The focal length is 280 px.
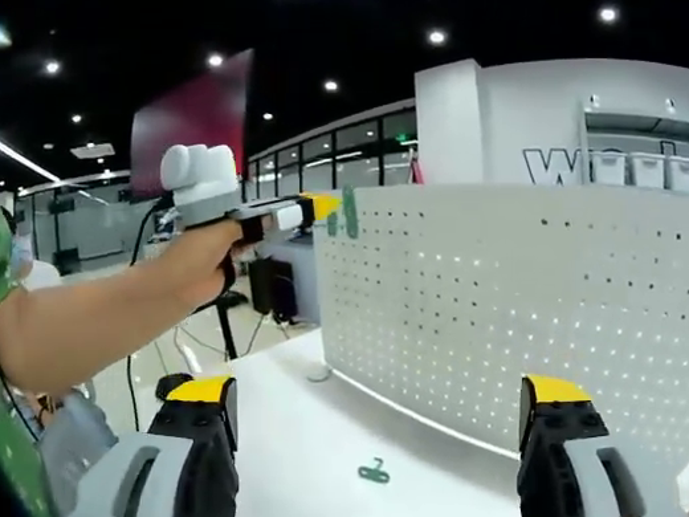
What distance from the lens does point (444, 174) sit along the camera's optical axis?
2.499 m

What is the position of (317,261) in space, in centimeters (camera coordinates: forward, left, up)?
(53.2, 5.2, -0.6)

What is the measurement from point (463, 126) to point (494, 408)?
2592 millimetres

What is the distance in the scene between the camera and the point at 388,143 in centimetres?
381.4

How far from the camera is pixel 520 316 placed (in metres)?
0.259

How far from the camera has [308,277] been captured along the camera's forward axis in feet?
8.390

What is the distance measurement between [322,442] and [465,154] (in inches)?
101.09

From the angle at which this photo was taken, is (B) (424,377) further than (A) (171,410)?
Yes

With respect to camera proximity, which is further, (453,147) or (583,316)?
(453,147)

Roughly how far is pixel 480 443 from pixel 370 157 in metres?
4.212

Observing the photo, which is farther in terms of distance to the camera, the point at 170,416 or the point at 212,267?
the point at 212,267

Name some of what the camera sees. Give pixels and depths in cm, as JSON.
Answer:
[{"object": "spare hook", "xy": [374, 471], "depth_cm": 29.1}, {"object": "counter", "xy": [308, 454], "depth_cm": 34.5}, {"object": "white pegboard", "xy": [533, 308], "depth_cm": 24.6}]

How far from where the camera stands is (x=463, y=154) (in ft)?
7.600

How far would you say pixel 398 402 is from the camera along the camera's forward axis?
43.4 cm

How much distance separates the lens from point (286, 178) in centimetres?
549.7

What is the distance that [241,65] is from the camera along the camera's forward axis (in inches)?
21.62

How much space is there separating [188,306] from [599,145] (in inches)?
109.65

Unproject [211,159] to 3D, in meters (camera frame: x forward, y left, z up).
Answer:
(0.219, 0.121, 0.086)
